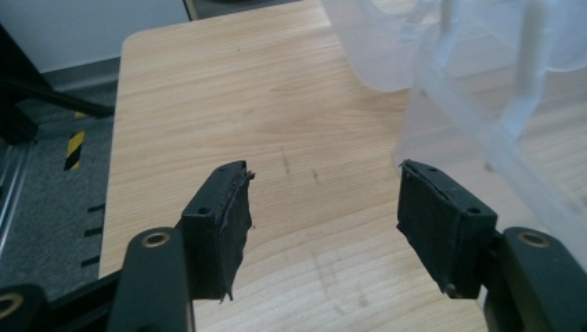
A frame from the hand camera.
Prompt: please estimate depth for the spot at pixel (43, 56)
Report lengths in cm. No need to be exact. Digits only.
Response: 122

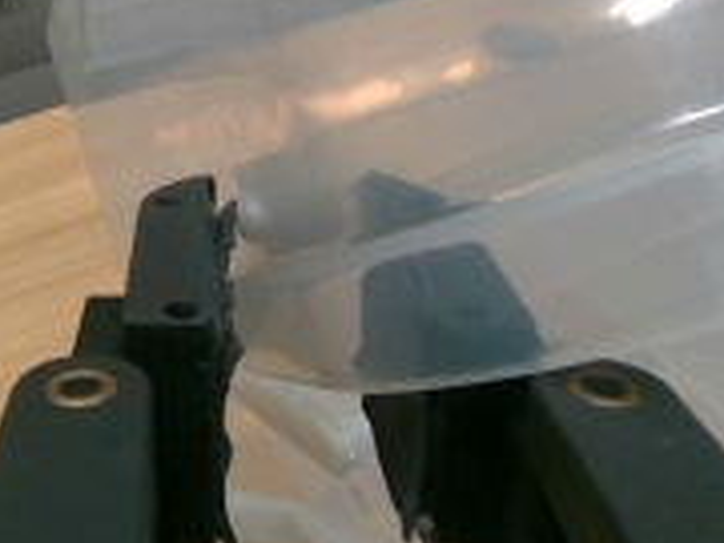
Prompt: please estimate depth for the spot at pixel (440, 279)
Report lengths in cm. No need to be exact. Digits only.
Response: 8

